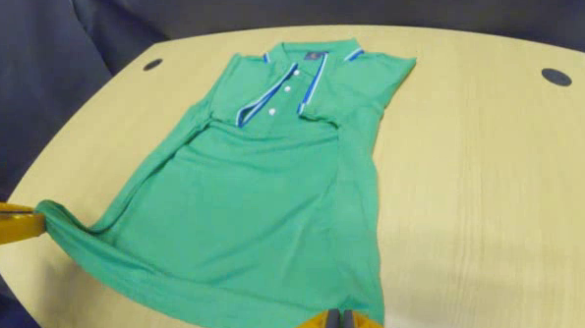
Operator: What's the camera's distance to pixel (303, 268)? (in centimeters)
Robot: 26.6 cm
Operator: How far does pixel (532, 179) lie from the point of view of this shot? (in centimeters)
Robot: 26.3 cm
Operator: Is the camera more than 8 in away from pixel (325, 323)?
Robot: No
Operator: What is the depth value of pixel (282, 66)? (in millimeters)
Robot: 515 mm
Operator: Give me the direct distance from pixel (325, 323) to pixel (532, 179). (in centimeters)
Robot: 28.4 cm
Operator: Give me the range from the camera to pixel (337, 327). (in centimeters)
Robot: 11.8 cm
